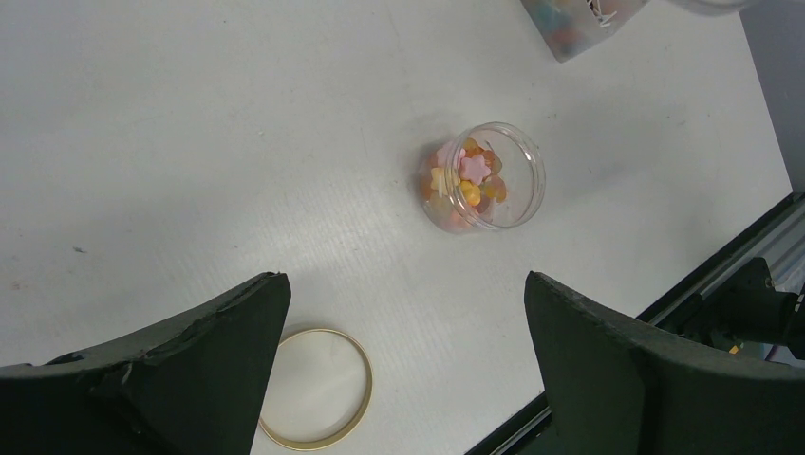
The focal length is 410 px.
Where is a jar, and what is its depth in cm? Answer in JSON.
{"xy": [481, 175], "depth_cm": 31.9}
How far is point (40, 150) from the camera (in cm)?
24.0
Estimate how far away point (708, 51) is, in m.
0.525
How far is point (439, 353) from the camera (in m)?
0.338
